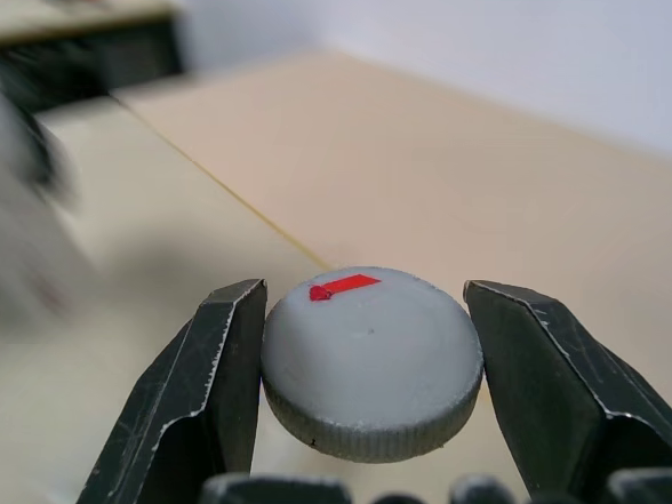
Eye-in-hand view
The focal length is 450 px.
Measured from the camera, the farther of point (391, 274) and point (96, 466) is point (391, 274).
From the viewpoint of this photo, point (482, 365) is 87 mm away.
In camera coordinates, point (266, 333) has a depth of 93 mm.
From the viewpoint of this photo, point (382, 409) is 75 mm away.
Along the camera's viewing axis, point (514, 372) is 78 mm out.
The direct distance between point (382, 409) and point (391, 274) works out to 37 mm.
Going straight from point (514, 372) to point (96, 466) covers 65 mm.
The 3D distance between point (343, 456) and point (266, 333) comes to 29 mm.
